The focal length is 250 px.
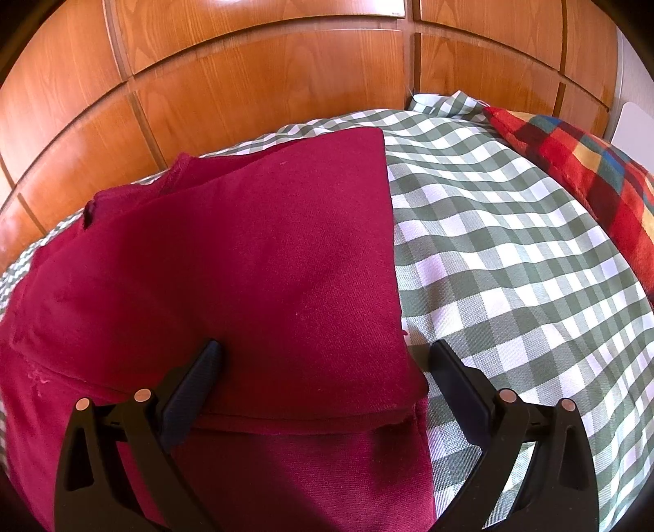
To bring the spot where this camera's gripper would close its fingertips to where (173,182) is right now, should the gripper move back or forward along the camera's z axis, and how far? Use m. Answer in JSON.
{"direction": "forward", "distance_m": 0.032}

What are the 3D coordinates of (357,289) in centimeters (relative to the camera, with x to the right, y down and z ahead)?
(1.1, 0.6, 9.8)

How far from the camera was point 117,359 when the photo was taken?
98mm

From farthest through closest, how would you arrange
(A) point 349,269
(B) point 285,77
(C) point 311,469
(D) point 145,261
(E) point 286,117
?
(E) point 286,117, (B) point 285,77, (D) point 145,261, (A) point 349,269, (C) point 311,469

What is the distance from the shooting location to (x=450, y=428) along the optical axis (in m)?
0.08

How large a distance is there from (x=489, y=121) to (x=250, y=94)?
0.29m

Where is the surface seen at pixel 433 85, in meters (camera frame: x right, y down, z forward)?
(0.151, -0.272, 0.265)

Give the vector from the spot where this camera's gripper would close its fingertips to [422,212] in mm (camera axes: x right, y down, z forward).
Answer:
(57, -75, 18)

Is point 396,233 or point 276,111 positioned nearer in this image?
point 396,233

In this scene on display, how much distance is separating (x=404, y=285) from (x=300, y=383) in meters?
0.07

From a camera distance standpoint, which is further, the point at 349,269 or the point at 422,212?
the point at 422,212

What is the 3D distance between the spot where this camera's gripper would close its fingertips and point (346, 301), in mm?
43

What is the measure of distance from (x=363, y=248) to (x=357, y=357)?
0.147 feet

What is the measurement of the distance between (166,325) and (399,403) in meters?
0.11

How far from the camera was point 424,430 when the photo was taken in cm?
7.8

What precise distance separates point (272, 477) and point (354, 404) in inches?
1.65

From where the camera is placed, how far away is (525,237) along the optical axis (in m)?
0.13

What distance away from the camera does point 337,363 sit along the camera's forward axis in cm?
8.7

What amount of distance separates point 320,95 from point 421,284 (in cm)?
28.4

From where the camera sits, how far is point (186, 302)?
111mm

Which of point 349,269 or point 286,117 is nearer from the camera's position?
point 349,269

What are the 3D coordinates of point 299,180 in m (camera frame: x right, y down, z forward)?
(-0.015, -0.048, 0.121)

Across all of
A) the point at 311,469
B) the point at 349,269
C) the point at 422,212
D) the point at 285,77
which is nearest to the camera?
the point at 311,469

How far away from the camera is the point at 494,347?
9.4 centimetres

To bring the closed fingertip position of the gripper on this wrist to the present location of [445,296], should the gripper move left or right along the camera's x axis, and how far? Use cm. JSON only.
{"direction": "right", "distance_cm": 5.5}

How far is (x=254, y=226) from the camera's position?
116 millimetres

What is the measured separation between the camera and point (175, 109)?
9.11 inches
